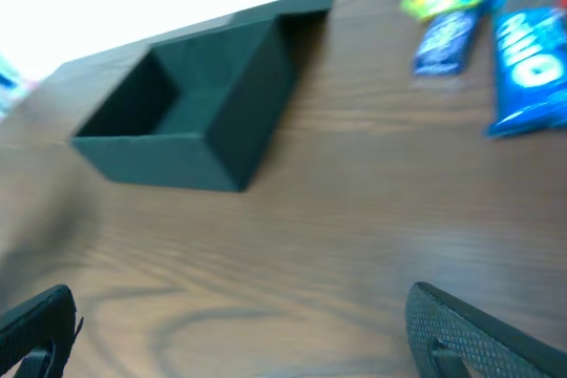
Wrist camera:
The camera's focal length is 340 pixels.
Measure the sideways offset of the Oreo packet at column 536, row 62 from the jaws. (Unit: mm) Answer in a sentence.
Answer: Relative to the jaws, the side-to-side position of the Oreo packet at column 536, row 62 is 207 millimetres to the right.
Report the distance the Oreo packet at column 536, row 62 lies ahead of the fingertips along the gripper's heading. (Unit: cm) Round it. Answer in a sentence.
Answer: The remaining forward travel before the fingers are even with the Oreo packet at column 536, row 62 is 18 centimetres.
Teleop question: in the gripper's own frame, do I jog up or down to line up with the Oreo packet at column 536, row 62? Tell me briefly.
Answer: It's up in the gripper's frame.
